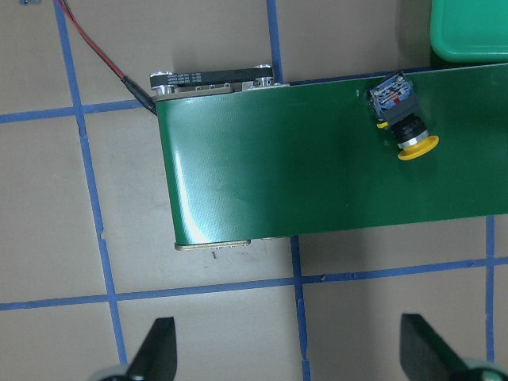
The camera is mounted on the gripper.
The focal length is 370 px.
Question: To aim at the shallow green plastic tray at (468, 28), where should the TCP go, across and up or down?
Answer: Right 22.2 cm / up 21.1 cm.

Question: how far to the long dark-green conveyor belt at (281, 162) from the fingertips
Answer: 22.6 cm.

Question: Would moving the gripper 20 cm in its pointing direction leave it still before the shallow green plastic tray at (468, 28)?
Answer: Yes.

